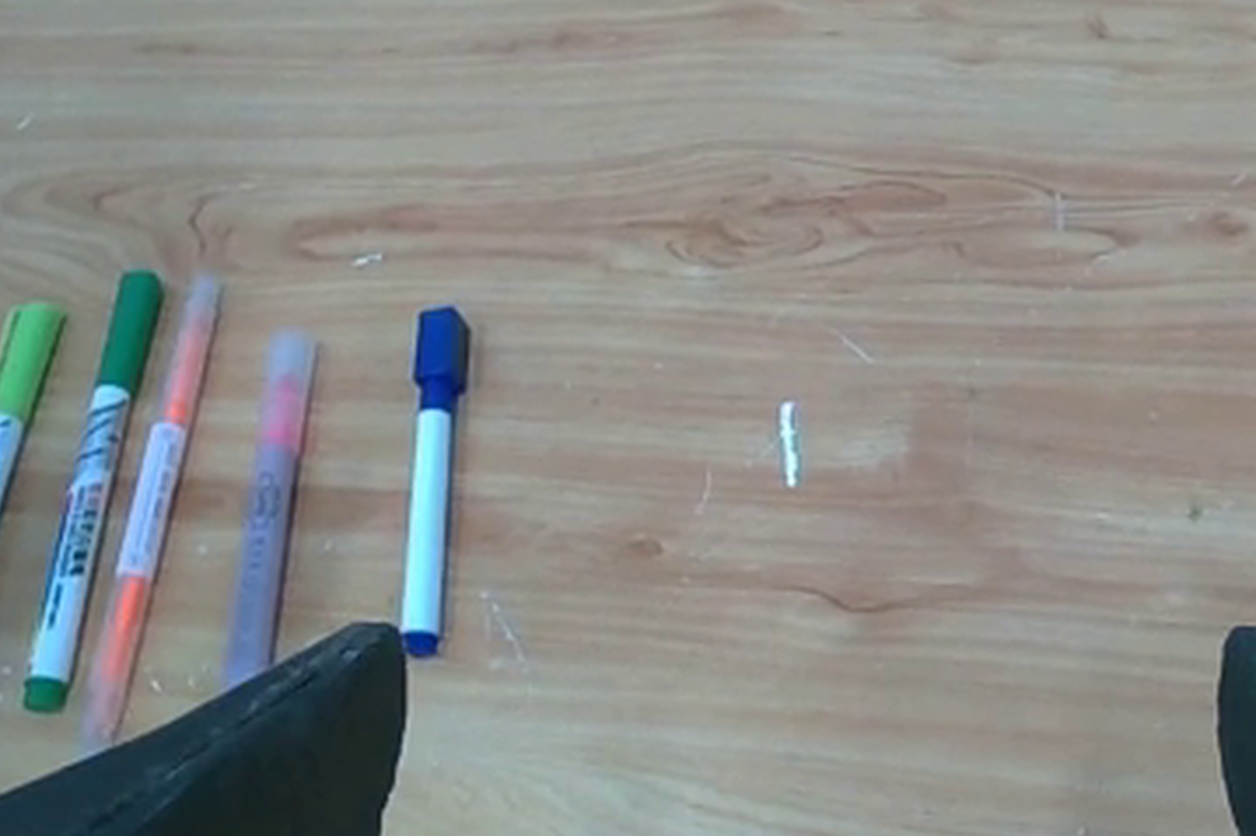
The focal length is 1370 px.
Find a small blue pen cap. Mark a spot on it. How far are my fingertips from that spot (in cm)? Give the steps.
Where the fingertips would meet: pixel (760, 657), depth: about 14.9 cm
Small blue pen cap: pixel (446, 337), depth: about 39.2 cm
Forward = object depth - fingertip depth = 39.2 - 14.9 = 24.3 cm
Right of the fingertips: about -10.1 cm
Down from the fingertips: about -6.0 cm
Total distance = sqrt(forward^2 + right^2 + down^2) = sqrt(24.3^2 + (-10.1)^2 + (-6.0)^2) = 27.0 cm
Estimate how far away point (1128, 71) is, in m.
0.41
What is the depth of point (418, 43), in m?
0.47
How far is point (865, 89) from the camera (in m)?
0.42
